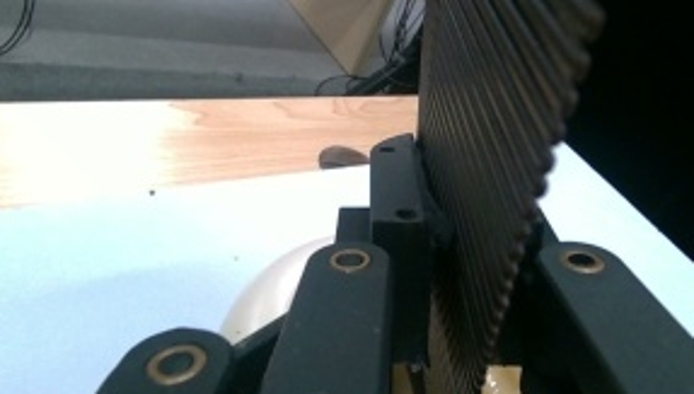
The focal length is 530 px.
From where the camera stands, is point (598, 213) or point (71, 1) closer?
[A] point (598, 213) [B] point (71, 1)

A

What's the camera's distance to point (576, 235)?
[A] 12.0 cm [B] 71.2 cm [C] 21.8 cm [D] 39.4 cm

D

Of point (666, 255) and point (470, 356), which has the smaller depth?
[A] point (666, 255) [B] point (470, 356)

B

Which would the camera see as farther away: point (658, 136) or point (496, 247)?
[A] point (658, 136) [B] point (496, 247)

A

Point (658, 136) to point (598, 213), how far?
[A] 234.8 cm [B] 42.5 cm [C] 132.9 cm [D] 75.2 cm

D

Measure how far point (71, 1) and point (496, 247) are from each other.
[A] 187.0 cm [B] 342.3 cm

A

